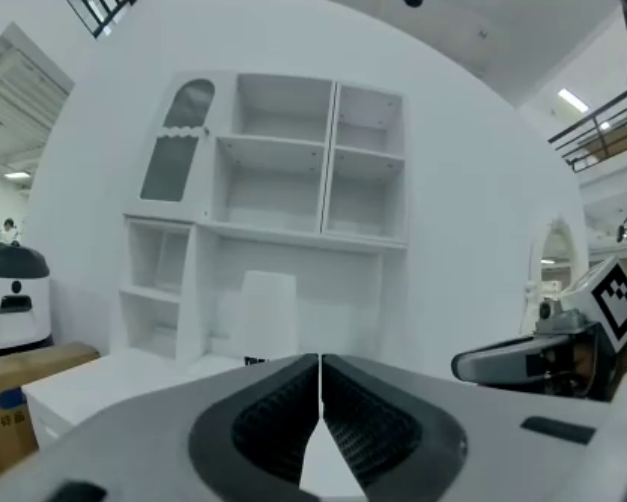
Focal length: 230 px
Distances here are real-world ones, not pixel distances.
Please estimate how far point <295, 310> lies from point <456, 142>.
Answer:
It comes to 1.205 m.
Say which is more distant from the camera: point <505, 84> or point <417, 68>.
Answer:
My answer is point <505, 84>.
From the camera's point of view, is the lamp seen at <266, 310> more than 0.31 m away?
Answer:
yes
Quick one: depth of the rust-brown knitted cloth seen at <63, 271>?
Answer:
This photo doesn't show any rust-brown knitted cloth.
